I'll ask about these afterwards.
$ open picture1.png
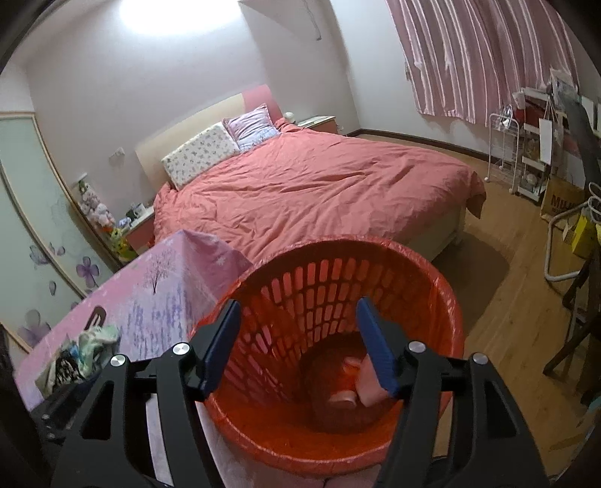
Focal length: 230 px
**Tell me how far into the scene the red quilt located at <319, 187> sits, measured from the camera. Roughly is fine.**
3 feet

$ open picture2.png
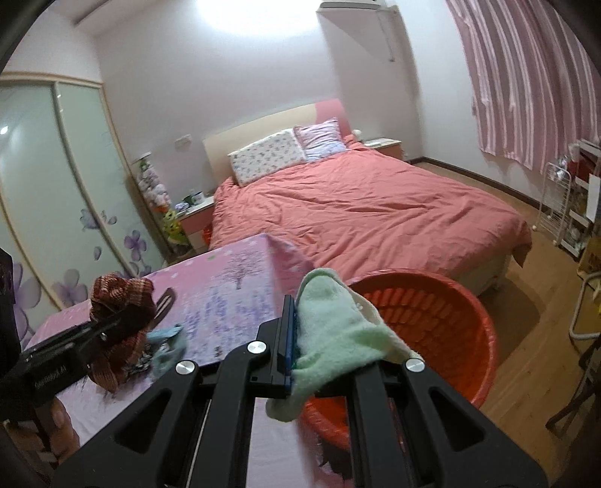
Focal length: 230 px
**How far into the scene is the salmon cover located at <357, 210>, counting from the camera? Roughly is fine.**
4 feet

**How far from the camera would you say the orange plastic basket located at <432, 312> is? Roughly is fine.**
1 foot

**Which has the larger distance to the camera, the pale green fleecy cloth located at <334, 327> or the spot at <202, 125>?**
The spot at <202, 125>

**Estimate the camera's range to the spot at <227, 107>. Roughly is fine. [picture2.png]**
6 feet

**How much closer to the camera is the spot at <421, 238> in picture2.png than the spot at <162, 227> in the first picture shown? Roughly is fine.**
2 feet

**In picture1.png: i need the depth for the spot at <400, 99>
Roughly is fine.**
7 feet

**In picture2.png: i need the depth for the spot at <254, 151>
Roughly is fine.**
7 feet

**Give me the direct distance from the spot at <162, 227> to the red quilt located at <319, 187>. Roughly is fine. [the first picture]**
3 feet

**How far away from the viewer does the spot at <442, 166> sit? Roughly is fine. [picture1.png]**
3 feet

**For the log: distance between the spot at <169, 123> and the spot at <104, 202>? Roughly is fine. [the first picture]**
3 feet

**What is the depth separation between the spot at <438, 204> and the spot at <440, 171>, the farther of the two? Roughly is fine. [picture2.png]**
5 feet

